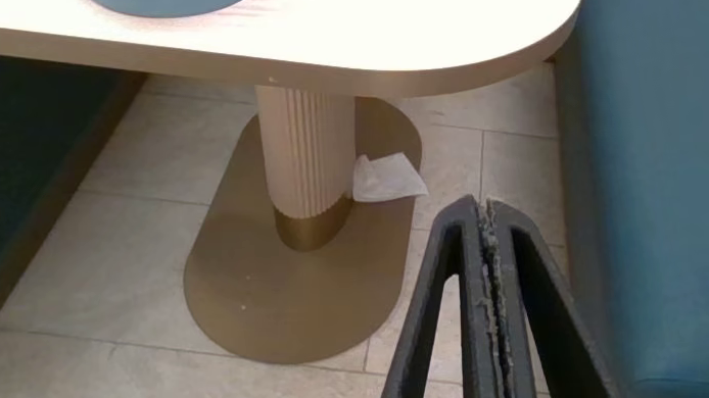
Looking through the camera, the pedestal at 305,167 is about 42 in away.
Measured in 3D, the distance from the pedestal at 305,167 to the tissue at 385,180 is 11 in.
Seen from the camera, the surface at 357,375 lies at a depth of 40 in.
